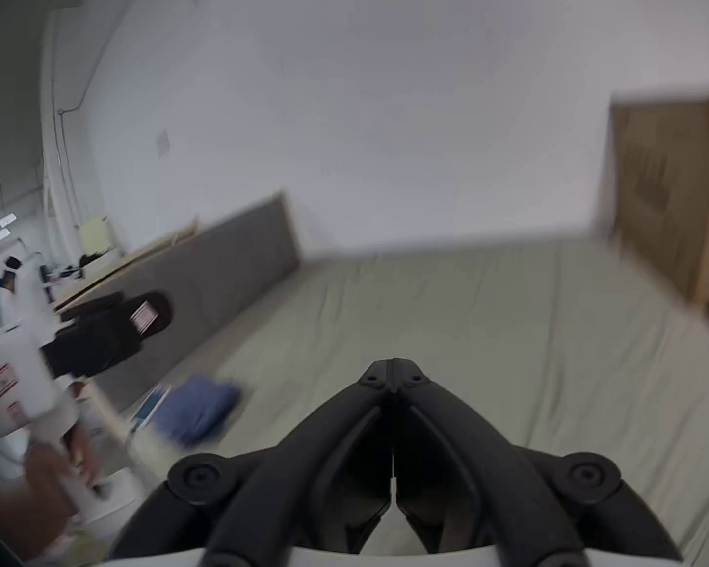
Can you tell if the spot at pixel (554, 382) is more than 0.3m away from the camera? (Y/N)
Y.
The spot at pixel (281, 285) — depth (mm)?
1304mm.
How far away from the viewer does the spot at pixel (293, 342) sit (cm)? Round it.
84cm.
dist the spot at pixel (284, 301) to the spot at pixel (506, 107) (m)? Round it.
1.15m.
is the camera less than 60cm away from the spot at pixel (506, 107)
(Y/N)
N.
